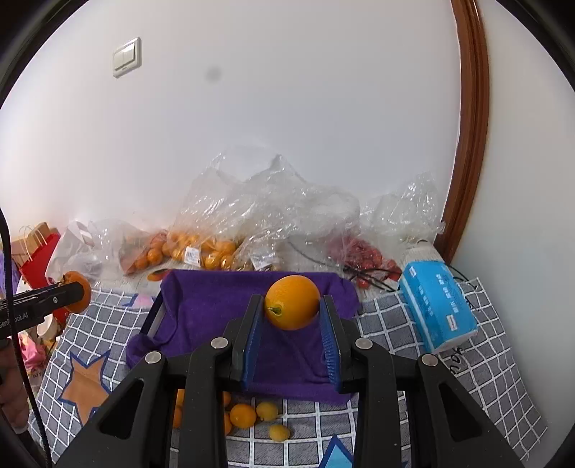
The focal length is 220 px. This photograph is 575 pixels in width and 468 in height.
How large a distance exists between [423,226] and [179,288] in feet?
1.651

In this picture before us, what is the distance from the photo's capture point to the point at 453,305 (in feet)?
0.866

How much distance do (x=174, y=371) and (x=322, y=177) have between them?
0.454 meters

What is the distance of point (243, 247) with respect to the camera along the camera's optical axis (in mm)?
411

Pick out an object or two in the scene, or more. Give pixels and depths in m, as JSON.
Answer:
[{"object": "blue tissue pack", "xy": [437, 306], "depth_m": 0.268}, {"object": "purple cloth", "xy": [216, 306], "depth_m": 0.367}, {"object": "paler orange fruit", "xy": [293, 302], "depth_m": 0.111}]

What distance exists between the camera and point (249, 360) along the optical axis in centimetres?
7.1

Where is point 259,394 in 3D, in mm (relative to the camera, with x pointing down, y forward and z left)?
(192, 237, 43)

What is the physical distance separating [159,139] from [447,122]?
664 millimetres

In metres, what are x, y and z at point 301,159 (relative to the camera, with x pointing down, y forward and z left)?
(-0.177, 0.436, -0.019)

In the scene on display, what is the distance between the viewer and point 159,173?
0.439 meters

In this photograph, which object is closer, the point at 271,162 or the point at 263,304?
the point at 263,304

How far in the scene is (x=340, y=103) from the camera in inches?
14.41

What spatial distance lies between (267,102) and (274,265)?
32.1cm

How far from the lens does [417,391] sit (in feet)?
0.173

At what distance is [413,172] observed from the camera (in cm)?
44.3

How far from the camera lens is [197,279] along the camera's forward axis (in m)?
0.395

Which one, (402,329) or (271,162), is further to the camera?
(271,162)

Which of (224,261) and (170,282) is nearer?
(170,282)
